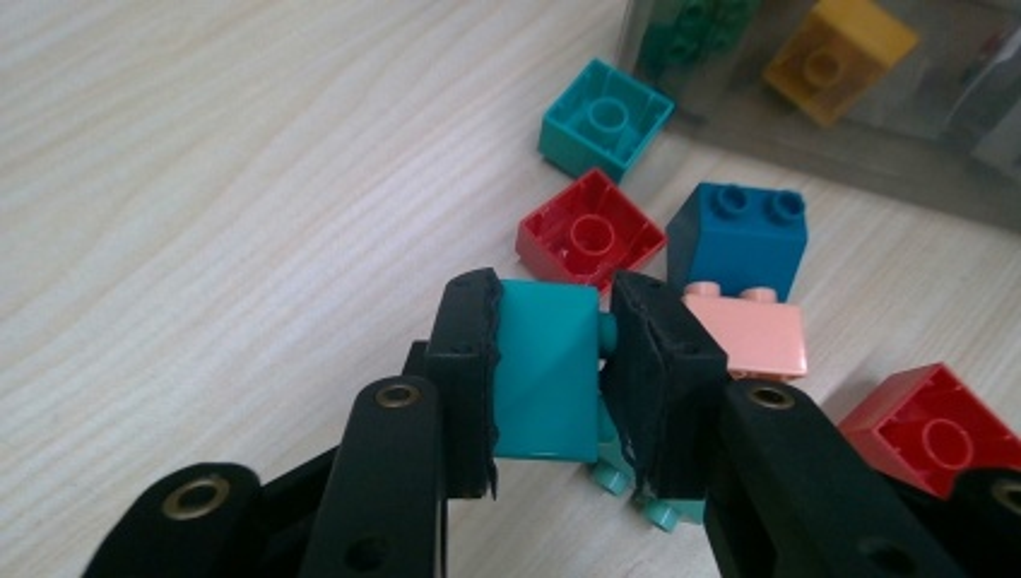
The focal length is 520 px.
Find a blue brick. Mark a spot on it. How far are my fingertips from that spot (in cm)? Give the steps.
Where the fingertips would meet: pixel (554, 323), depth ≈ 11.4 cm
Blue brick: pixel (605, 119), depth ≈ 17.6 cm
Ahead = object depth − fingertip depth = 17.6 − 11.4 = 6.2 cm
Right of the fingertips ≈ 2.3 cm
Down from the fingertips ≈ -6.5 cm
Total distance = √(ahead² + right² + down²) = √(6.2² + 2.3² + (-6.5)²) = 9.3 cm
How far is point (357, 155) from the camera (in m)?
0.184
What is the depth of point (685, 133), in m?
0.192
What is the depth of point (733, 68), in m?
0.164
